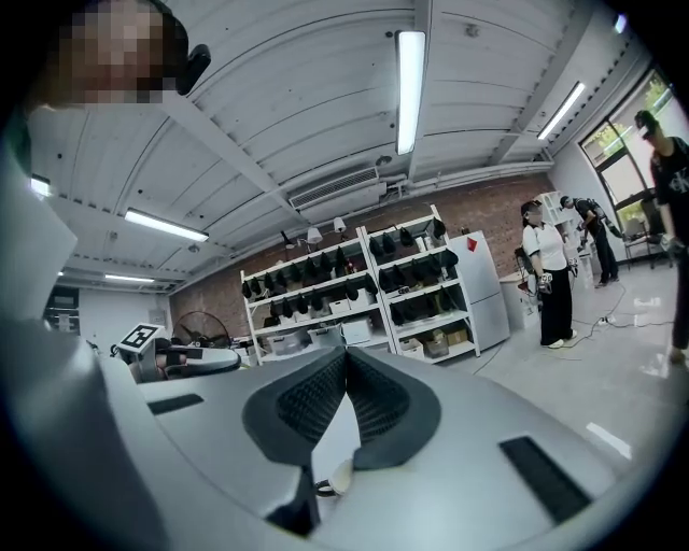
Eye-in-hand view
<question>Camera distance of the surface at (248, 215)?</question>
<answer>about 2.79 m</answer>
<question>Of the surface at (404, 348) and the surface at (411, 195), which one is farther from the camera?</question>
<answer>the surface at (411, 195)</answer>
<question>closer to camera: the surface at (236, 212) or the surface at (352, 217)?</question>
<answer>the surface at (236, 212)</answer>
<question>Give the depth of the surface at (338, 282) relative to the camera.</question>
<answer>about 2.26 m</answer>
